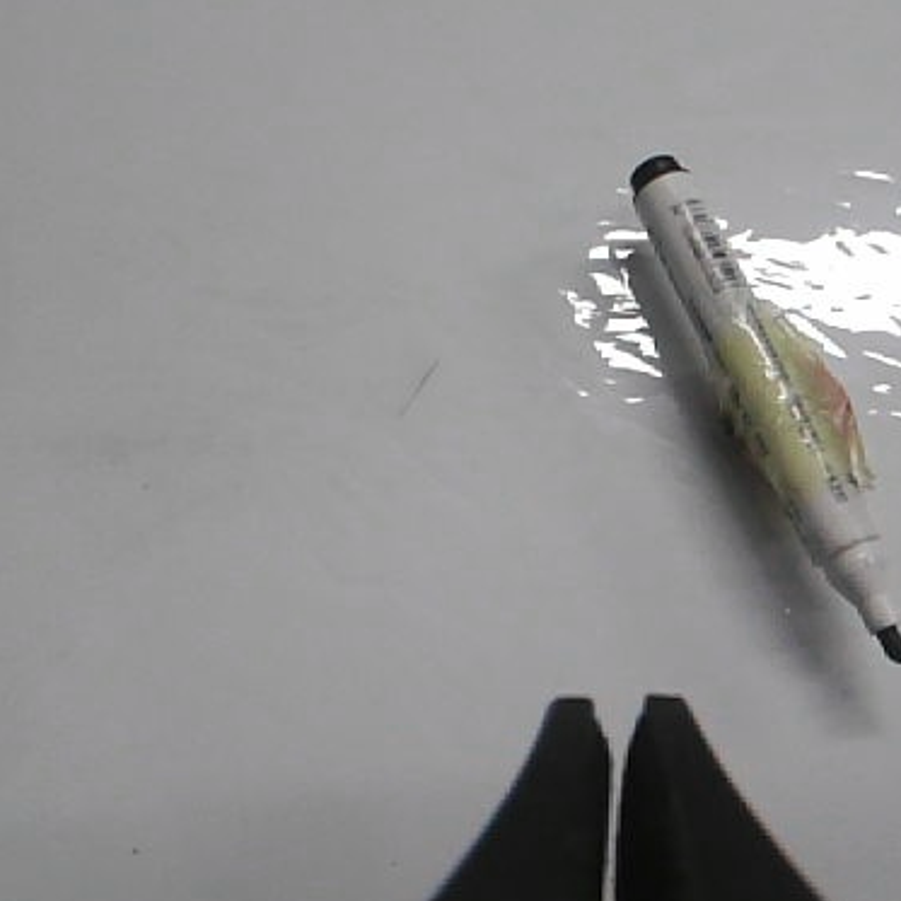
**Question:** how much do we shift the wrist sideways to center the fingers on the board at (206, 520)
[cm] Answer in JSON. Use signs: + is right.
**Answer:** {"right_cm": -9.3}

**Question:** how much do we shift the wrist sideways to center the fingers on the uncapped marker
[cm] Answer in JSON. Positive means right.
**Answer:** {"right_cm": 3.6}

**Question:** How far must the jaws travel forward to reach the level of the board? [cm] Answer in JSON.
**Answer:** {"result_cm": 15.7}

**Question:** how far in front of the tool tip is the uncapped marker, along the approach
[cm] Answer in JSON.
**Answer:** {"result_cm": 15.4}

